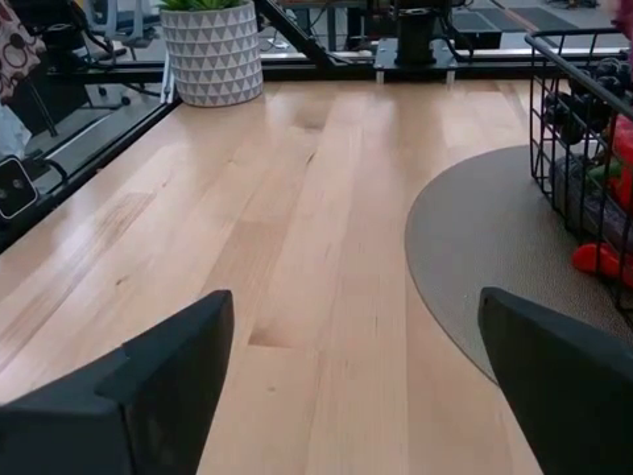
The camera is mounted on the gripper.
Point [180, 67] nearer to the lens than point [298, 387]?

No

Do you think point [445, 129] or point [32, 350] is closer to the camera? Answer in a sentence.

In the depth comparison of point [445, 129] and point [32, 350], the closer one is point [32, 350].

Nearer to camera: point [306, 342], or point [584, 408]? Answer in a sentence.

Checking point [306, 342] against point [584, 408], the one with less depth is point [584, 408].

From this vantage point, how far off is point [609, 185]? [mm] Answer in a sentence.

Point [609, 185] has a depth from the camera of 272 millimeters.

